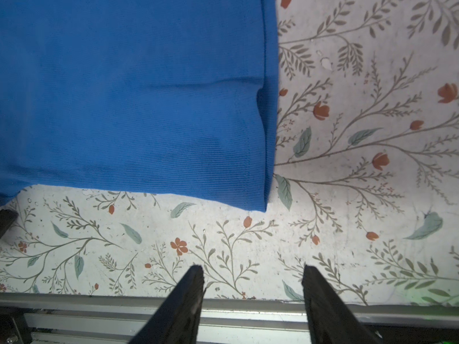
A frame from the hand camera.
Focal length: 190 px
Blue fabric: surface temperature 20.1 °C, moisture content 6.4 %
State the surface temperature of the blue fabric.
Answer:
20.1 °C
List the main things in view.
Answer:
blue cloth, floral-patterned surface, metal rails, dark gripper fingers
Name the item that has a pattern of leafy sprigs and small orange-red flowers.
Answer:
a floral-print surface or covering
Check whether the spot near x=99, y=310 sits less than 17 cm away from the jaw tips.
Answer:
no
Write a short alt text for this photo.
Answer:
A folded blue cloth lies on a white floral-patterned surface, with dark gripper fingers at the bottom edge.
